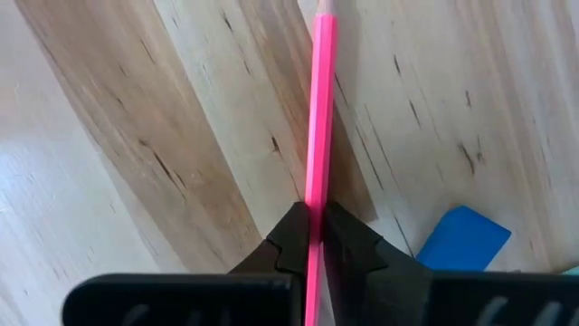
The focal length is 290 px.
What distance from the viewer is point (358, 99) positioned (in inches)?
3.97

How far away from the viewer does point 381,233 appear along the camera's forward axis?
0.110 metres

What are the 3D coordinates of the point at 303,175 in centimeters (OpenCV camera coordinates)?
(0.4, 0.3, 10.7)

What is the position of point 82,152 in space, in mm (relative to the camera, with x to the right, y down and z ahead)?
(-78, -5, 108)

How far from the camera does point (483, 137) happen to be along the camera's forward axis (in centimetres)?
10.2

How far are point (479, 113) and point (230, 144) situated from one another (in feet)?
0.287

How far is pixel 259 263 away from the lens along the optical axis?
6.2 centimetres

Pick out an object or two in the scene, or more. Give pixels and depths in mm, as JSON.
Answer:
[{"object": "small blue eraser", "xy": [463, 240], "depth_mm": 105}]

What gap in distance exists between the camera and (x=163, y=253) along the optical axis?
11.5 centimetres

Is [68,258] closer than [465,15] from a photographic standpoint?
No

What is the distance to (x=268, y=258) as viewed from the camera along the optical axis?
65 millimetres

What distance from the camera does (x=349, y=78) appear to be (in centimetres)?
10.0

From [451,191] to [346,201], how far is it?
3.9cm

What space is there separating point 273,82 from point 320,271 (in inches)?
2.75

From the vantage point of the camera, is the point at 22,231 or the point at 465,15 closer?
the point at 465,15

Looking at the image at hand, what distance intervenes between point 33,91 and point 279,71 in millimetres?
89

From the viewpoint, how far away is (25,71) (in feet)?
0.338
